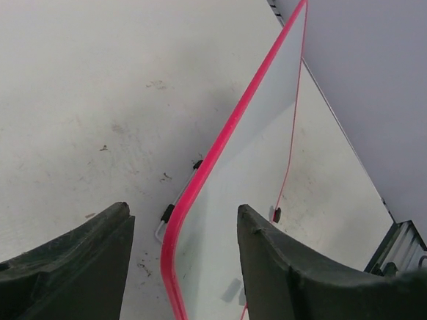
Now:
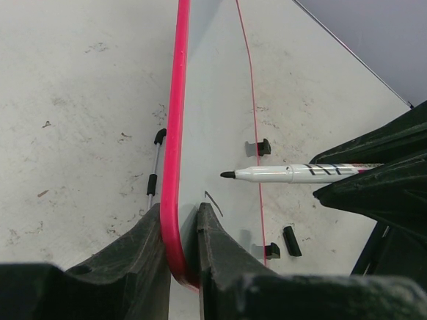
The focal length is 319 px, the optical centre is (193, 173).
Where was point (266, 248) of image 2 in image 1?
hidden
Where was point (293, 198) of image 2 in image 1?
hidden
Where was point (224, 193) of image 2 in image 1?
hidden
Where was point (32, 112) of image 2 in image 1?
[93, 133]
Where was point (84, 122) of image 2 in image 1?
[135, 154]
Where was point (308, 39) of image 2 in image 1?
[321, 122]
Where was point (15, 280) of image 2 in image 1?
on the gripper
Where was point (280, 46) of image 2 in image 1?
[299, 123]
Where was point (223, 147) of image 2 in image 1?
hidden
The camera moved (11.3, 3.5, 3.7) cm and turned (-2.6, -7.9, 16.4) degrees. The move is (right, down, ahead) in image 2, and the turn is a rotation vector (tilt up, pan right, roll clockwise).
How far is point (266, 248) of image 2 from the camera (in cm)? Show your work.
Same point in image 1: hidden, so can't triangulate
Estimated depth ≈ 40.5 cm
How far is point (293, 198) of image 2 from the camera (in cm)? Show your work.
Same point in image 1: hidden, so can't triangulate
Estimated depth ≈ 47.3 cm
